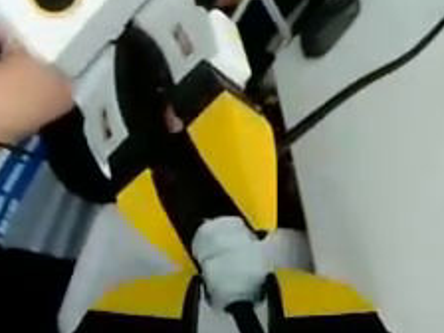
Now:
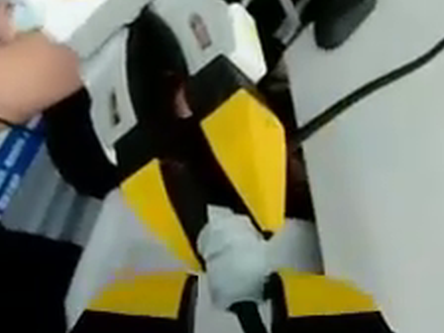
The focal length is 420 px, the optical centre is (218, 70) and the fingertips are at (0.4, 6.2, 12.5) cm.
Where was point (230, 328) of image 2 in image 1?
[227, 328]
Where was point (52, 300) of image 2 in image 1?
[45, 312]
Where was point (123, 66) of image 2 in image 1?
[112, 82]
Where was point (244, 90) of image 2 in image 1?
[228, 92]
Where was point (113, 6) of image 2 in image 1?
[98, 24]
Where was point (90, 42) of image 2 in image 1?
[78, 61]
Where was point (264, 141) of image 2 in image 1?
[252, 143]
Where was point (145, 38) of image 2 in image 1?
[131, 53]
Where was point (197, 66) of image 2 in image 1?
[181, 73]
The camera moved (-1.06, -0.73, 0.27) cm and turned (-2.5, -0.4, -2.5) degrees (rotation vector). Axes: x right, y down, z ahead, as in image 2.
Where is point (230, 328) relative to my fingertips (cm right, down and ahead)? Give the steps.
Same point in image 1: (227, 328)
Lens distortion: too large to triangulate
Estimated depth ~ 29.1 cm
Right of the camera ~ 1.0 cm
Down from the camera ~ 20.6 cm
From the fingertips = (right, down, depth) - fingertips = (1.0, 20.6, 29.1) - (0.4, 6.2, 12.5) = (0.6, 14.4, 16.6) cm
Between the fingers? no
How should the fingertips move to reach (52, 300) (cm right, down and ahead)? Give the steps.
Same point in image 1: (45, 312)
Lens distortion: too large to triangulate
Estimated depth ~ 28.8 cm
Right of the camera ~ -13.6 cm
Down from the camera ~ 18.8 cm
From the fingertips = (right, down, depth) - fingertips = (-13.6, 18.8, 28.8) - (0.4, 6.2, 12.5) = (-14.0, 12.6, 16.3) cm
Between the fingers? no
